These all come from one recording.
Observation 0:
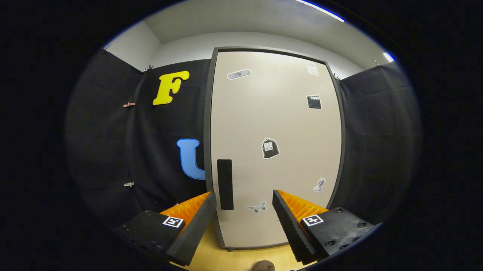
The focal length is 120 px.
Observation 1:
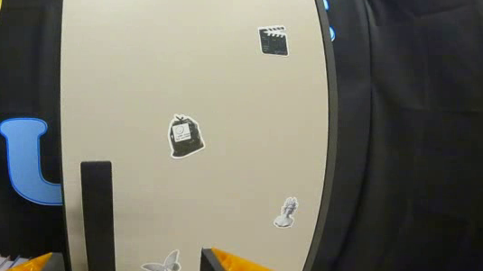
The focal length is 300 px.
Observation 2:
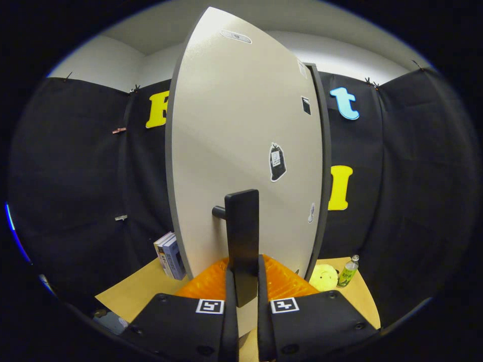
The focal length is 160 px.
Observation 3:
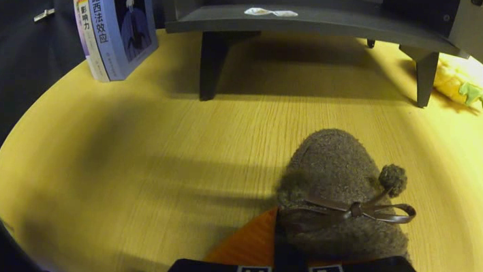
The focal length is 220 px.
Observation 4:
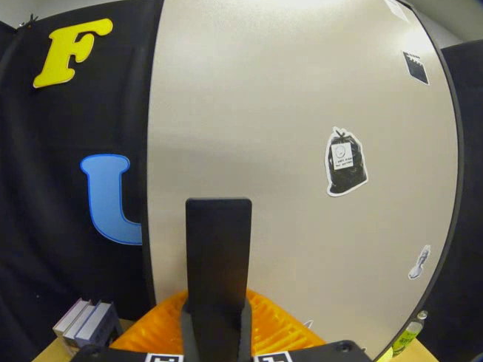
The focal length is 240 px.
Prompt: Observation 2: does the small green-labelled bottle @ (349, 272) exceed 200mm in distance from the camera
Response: yep

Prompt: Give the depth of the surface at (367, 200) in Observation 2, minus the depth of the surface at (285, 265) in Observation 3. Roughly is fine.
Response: 698mm

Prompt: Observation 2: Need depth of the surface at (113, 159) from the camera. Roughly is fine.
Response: 873mm

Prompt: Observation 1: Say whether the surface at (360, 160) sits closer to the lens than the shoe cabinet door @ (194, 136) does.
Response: nope

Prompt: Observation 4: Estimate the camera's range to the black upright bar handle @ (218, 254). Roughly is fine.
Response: 111mm

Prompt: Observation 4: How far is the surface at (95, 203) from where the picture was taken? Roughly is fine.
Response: 594mm

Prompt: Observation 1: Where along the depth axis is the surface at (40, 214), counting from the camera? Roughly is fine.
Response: 682mm

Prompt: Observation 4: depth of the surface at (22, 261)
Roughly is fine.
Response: 527mm

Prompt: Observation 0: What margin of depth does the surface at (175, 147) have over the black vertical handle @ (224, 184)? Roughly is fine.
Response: 425mm

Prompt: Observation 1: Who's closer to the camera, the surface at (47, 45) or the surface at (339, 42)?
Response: the surface at (47, 45)

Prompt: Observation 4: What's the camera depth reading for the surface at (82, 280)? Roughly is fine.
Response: 587mm

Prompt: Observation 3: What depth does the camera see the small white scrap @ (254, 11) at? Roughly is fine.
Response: 214mm

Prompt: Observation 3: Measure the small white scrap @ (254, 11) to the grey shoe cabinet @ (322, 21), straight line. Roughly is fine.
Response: 80mm

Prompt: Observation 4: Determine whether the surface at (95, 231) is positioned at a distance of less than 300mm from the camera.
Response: nope

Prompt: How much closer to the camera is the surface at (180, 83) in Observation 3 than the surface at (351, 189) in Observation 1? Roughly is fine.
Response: 722mm

